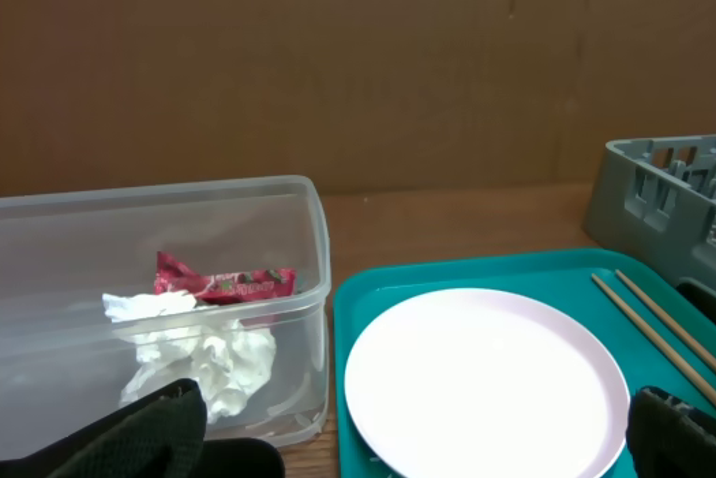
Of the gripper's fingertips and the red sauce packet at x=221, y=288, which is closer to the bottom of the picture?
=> The gripper's fingertips
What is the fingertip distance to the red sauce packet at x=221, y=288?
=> Approx. 0.290 m
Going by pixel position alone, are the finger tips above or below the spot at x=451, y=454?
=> Above
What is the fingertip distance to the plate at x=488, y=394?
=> Approx. 0.223 m
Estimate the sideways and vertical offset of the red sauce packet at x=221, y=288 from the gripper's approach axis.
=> 0.152 m to the left, then 0.107 m down
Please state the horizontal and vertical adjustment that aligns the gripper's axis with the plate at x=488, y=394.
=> 0.048 m to the right, then 0.151 m down
